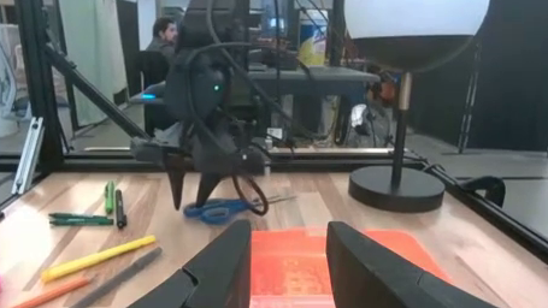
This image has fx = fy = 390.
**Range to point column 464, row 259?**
48.2 centimeters

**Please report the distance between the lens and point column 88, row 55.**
394.9 centimeters

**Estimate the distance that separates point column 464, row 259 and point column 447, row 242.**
4.4 centimeters

